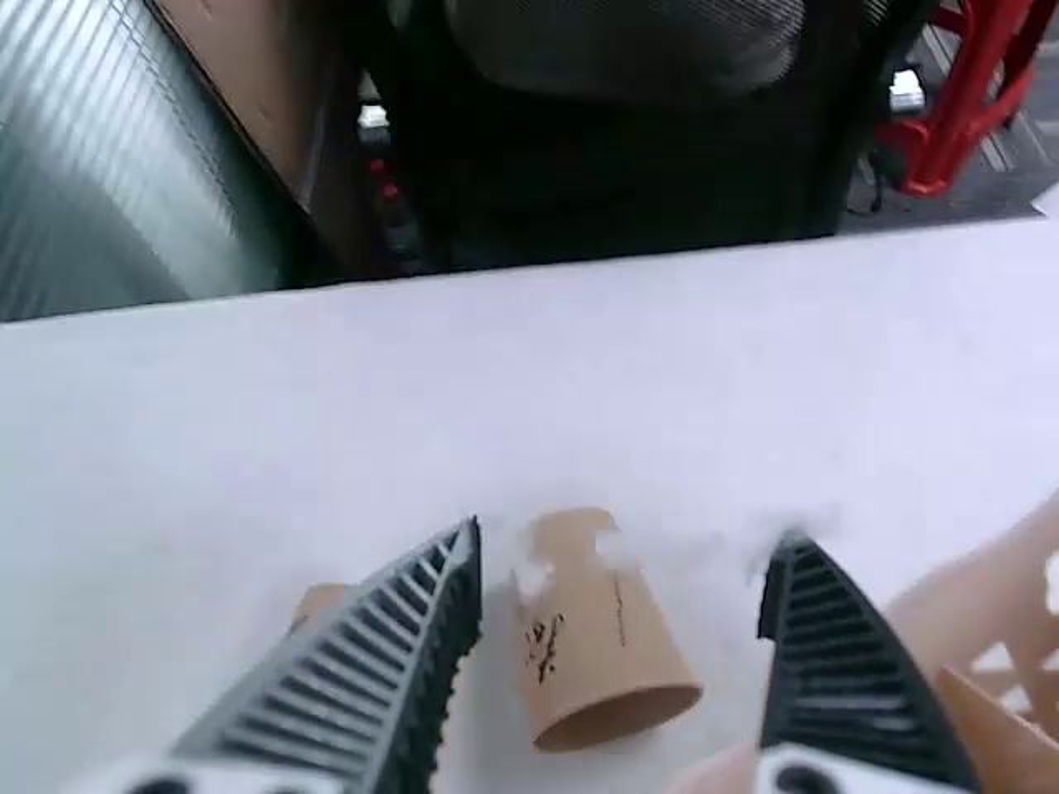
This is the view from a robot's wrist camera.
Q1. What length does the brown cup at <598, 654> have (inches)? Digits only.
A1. 3.8

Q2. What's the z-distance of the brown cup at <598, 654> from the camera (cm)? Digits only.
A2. 27.0

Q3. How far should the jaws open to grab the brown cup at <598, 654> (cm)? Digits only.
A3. 5.7

